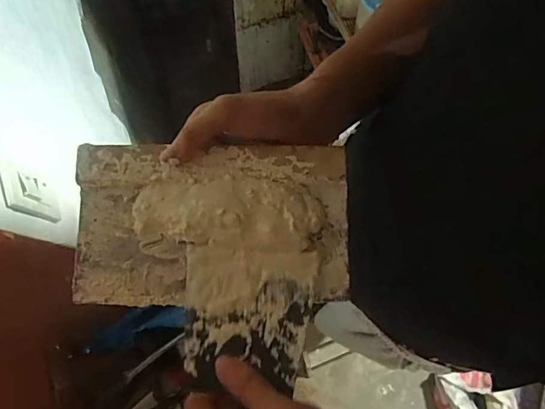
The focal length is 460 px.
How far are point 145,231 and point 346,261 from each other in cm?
14.8

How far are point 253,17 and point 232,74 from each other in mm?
358

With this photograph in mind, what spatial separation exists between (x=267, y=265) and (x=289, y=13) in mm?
1545

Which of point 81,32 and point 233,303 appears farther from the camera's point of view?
point 81,32

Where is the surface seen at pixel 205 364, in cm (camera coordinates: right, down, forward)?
(-4.4, 10.5, 29.9)

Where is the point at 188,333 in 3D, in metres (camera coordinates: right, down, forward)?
(-0.057, 0.087, 0.308)

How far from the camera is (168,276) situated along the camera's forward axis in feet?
1.084

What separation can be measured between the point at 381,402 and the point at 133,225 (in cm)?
191.2

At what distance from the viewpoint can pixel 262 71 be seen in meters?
2.025

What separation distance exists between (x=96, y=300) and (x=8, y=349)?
10.28 inches

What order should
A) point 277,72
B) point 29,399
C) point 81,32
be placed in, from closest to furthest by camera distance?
point 29,399
point 81,32
point 277,72

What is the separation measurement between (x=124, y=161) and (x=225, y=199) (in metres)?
0.081

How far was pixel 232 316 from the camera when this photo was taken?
313mm

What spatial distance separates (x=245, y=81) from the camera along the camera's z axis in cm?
206.8

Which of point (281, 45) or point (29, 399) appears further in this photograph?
point (281, 45)

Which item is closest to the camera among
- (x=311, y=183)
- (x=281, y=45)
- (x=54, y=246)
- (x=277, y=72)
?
(x=311, y=183)

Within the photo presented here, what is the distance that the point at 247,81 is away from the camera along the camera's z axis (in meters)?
2.068

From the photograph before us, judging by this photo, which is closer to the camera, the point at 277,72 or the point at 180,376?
the point at 180,376

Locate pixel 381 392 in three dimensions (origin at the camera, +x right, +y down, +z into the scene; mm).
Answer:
(468, 811, 1963)

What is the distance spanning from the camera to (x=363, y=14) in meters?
1.080

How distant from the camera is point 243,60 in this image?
1.906 m

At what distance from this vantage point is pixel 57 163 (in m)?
0.931

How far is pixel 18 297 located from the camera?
545mm
